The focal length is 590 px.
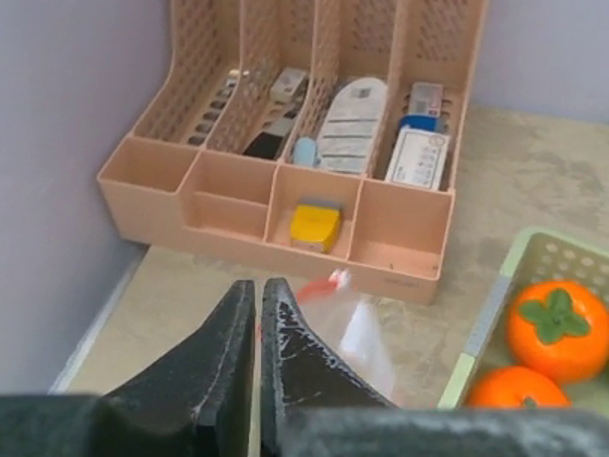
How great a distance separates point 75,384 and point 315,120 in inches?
14.84

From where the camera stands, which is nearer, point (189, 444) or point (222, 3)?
point (189, 444)

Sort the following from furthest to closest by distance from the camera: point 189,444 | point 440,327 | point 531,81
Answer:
point 531,81 → point 440,327 → point 189,444

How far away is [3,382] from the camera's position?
48.5 cm

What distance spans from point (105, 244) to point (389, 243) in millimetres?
288

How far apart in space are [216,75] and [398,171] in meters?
0.294

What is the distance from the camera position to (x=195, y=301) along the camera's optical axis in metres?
0.559

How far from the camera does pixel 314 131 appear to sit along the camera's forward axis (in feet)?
2.220

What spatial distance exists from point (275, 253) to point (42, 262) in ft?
0.676

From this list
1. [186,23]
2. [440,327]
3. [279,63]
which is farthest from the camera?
[279,63]

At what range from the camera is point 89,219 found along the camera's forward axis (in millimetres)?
562

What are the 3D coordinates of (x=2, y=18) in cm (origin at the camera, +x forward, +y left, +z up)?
(40.0, 21.6, 15.0)

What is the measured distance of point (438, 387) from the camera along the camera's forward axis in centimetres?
49.9

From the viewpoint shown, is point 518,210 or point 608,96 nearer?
point 518,210

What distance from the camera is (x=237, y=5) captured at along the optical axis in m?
0.702

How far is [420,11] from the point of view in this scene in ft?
2.182

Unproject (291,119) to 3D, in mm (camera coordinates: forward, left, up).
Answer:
(656, 15, 124)

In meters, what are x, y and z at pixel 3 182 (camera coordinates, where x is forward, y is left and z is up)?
(0.438, 0.230, 0.036)

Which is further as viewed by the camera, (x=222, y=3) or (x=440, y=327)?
(x=222, y=3)

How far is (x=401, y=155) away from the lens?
2.034 feet

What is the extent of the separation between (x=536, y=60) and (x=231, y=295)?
2.146 ft

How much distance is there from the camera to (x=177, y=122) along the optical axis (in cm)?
67.3

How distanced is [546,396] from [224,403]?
1.351 feet
